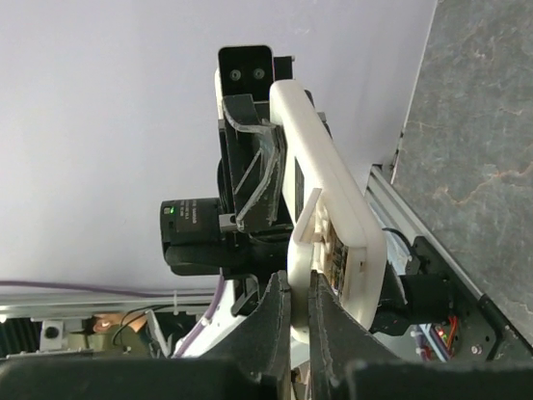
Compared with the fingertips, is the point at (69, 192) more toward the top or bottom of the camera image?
top
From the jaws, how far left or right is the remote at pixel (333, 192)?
1.1 cm to the right
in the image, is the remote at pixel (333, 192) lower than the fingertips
no
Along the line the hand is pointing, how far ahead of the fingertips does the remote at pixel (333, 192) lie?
2.2 cm
